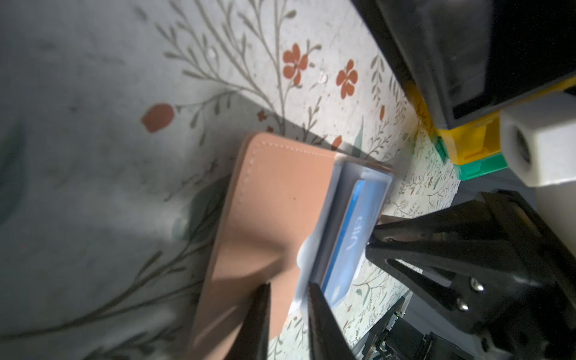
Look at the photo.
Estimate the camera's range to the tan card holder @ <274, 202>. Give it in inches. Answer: Looks like 3.1 inches.
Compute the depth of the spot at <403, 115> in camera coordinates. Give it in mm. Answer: Maybe 160 millimetres.
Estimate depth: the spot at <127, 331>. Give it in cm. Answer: It's about 6.4 centimetres away.
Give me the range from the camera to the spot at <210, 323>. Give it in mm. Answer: Its depth is about 75 millimetres.
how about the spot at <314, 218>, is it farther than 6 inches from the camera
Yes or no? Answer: No
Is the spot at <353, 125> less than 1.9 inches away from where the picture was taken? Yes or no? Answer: No
